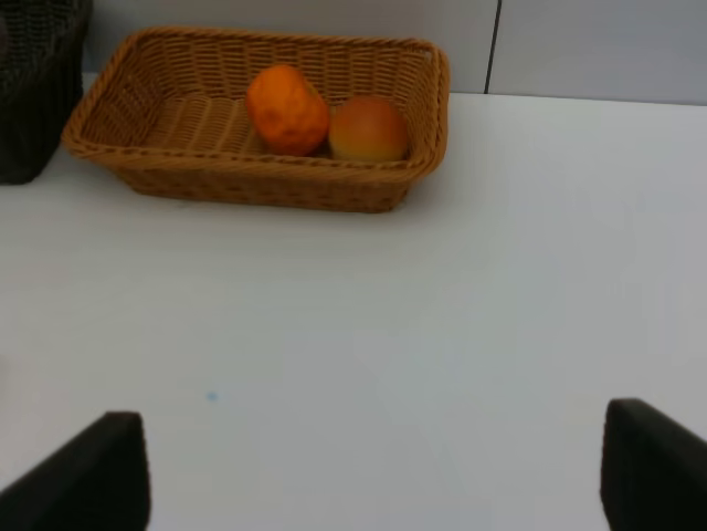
Depth of the spot at (54, 184) from the viewer? Round it.
58 cm

Is the spot at (87, 294) more in the foreground than the spot at (159, 406)? True or false?
false

Please tell me the depth of the dark basket at (38, 90) as seen from the camera. Round it.
54 cm

What's the distance to the spot at (139, 262) from the camera position? Round it.
51 cm

